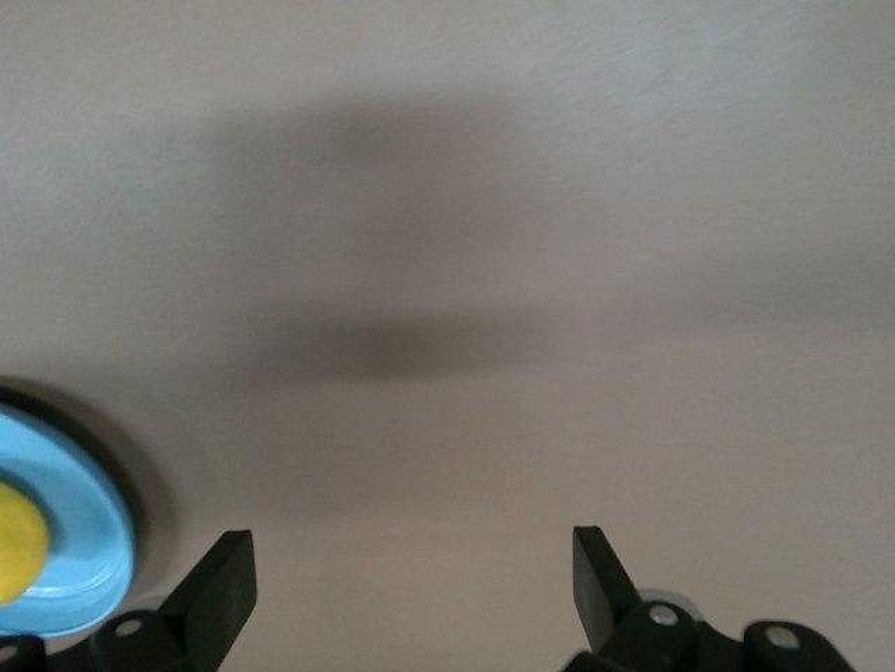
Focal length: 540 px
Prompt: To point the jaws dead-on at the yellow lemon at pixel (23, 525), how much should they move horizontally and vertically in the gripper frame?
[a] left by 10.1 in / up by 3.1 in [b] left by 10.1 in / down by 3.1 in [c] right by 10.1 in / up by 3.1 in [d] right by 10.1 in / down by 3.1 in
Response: b

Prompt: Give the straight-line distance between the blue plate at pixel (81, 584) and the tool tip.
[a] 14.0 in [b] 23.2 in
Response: a

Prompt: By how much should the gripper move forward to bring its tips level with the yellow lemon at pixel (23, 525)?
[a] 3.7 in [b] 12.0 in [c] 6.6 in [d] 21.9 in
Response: c

